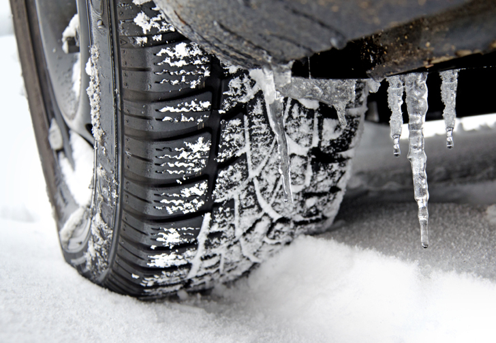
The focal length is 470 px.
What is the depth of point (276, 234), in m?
0.37
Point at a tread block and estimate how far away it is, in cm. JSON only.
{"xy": [168, 114], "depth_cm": 29.6}
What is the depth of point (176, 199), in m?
0.32
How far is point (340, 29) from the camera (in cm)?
19.4
